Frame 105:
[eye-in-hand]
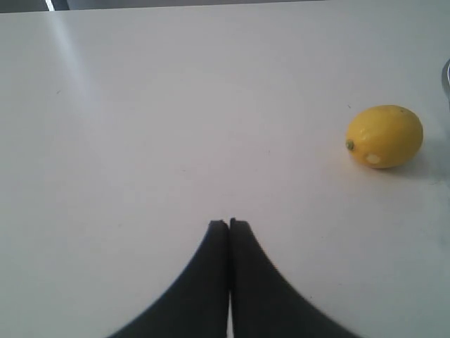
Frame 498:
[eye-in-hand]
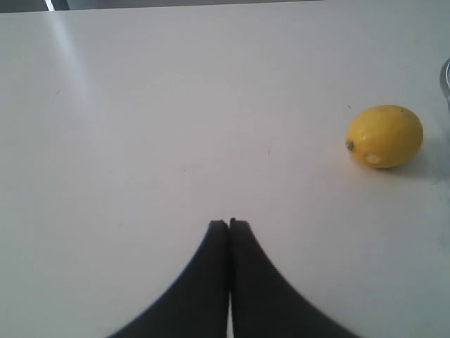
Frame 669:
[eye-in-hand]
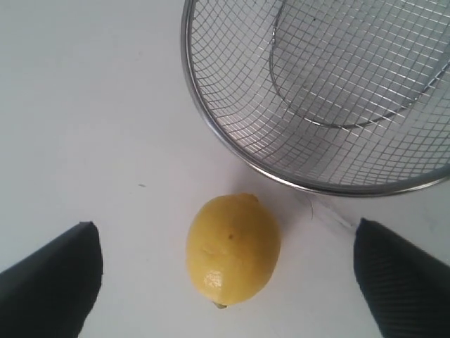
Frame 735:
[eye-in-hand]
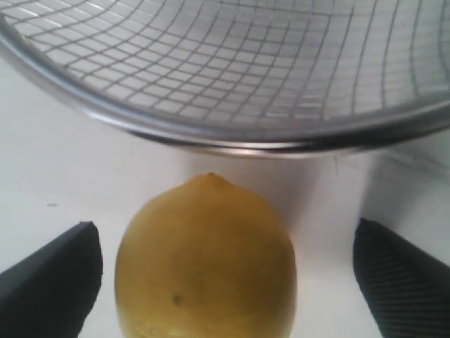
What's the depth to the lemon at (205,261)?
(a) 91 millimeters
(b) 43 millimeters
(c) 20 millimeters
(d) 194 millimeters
(a) 91 millimeters

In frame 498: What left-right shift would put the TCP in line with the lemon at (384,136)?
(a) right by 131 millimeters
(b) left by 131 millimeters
(a) right by 131 millimeters

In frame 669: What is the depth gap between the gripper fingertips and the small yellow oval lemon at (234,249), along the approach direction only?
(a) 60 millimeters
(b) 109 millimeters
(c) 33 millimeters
(a) 60 millimeters

